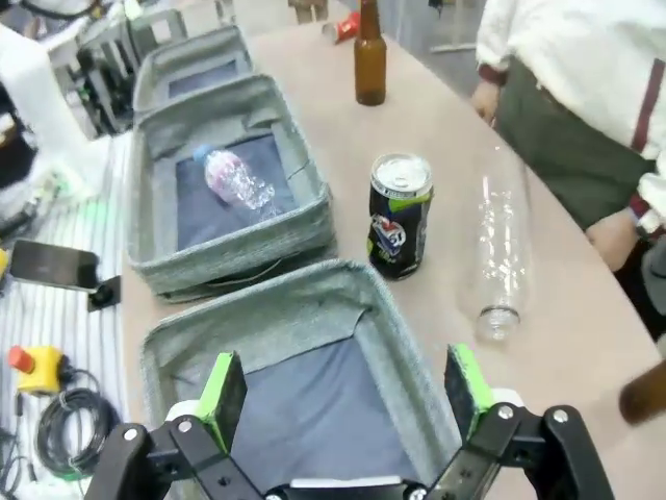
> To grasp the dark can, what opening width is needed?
54mm
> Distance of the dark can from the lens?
336mm
